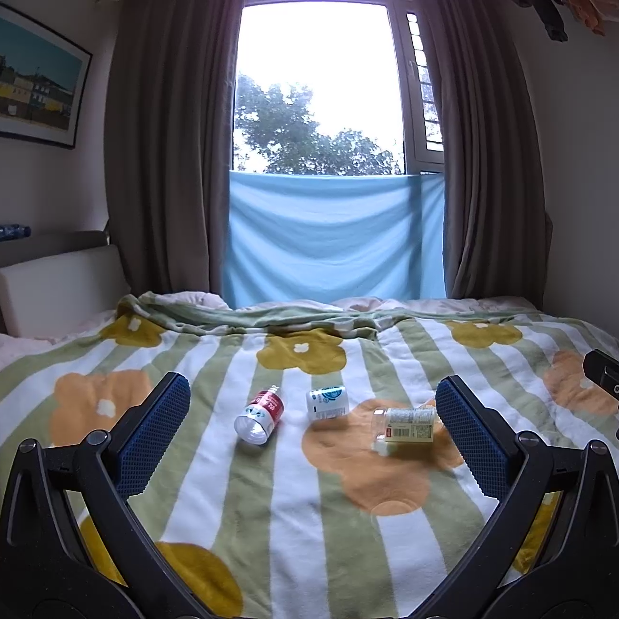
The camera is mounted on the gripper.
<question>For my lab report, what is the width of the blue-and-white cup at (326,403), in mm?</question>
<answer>82 mm</answer>
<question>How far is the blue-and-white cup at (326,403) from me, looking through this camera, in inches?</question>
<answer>21.2 in</answer>
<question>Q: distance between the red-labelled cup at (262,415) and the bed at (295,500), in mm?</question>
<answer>174 mm</answer>
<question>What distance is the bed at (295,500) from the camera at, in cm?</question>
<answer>35.4 cm</answer>
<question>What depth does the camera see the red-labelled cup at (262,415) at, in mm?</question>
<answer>492 mm</answer>
